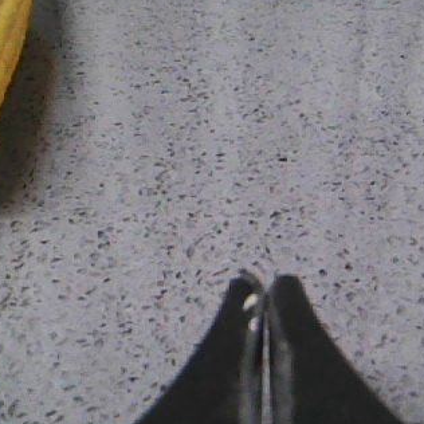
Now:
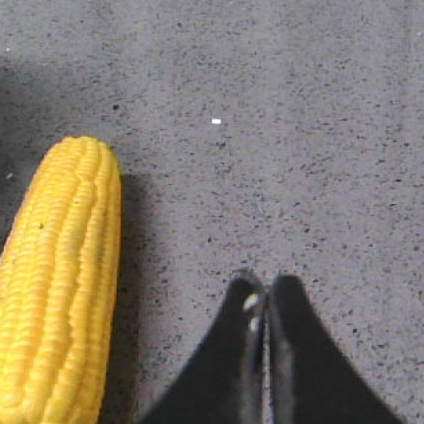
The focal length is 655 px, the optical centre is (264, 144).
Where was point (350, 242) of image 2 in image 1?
[301, 48]
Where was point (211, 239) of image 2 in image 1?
[140, 42]
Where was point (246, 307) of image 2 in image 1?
on the gripper
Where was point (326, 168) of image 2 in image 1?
out of view
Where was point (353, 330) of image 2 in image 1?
[300, 115]
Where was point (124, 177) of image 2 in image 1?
out of view
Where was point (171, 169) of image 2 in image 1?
out of view
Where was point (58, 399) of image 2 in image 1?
out of view
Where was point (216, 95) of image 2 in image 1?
out of view
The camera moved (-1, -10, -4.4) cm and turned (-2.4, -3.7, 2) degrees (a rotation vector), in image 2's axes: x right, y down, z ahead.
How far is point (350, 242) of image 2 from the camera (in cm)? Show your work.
Same point in image 1: (301, 48)
Lens distortion: small
Without the rotation = (301, 48) rotated by (2.4, 3.7, -2) degrees = (340, 17)
Parallax in y = 17 - 242 = -225 px
Pixels from centre = 17 - 144 = -127 px
Depth = (focal length * move down - pixels from centre * move ahead) / parallax = (655 * (-10) - (-127) * (-4.4)) / (-225) = (-6550 - 558.8) / (-225) = -7108.8 / (-225) = 31.6 cm
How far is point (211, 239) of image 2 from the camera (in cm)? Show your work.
Same point in image 1: (140, 42)
Lens distortion: small
Without the rotation = (140, 42) rotated by (2.4, 3.7, -2) degrees = (179, 19)
Parallax in y = 19 - 239 = -220 px
Pixels from centre = 19 - 144 = -125 px
Depth = (focal length * move down - pixels from centre * move ahead) / parallax = (655 * (-10) - (-125) * (-4.4)) / (-220) = (-6550 - 550) / (-220) = -7100 / (-220) = 32.3 cm
